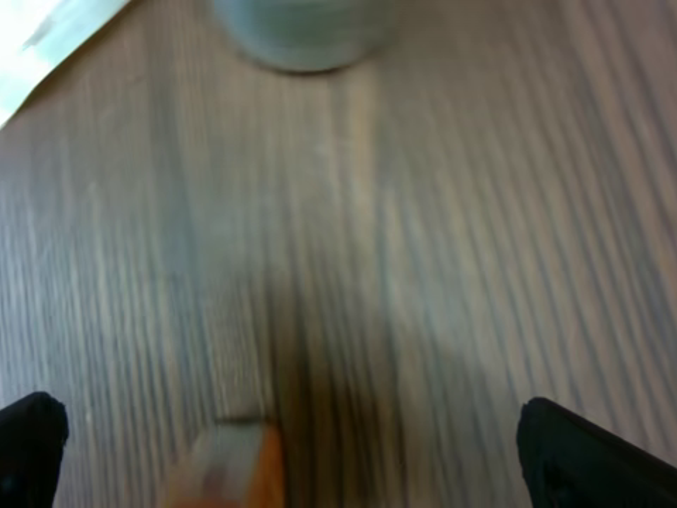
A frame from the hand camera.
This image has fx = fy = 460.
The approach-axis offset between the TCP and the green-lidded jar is 77mm.
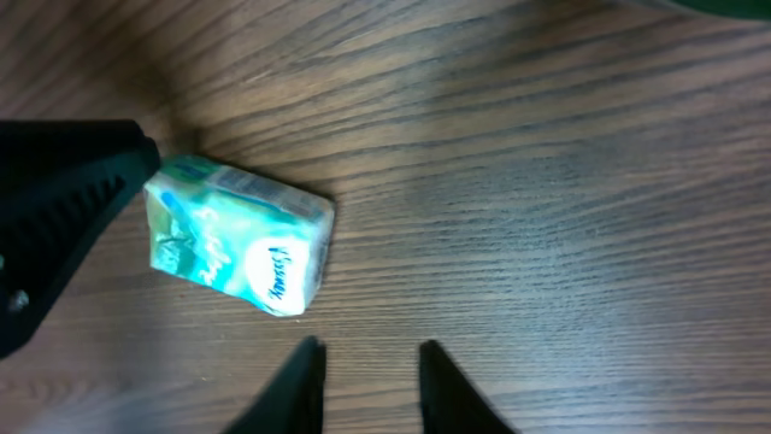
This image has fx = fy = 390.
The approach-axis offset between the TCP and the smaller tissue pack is 60mm.
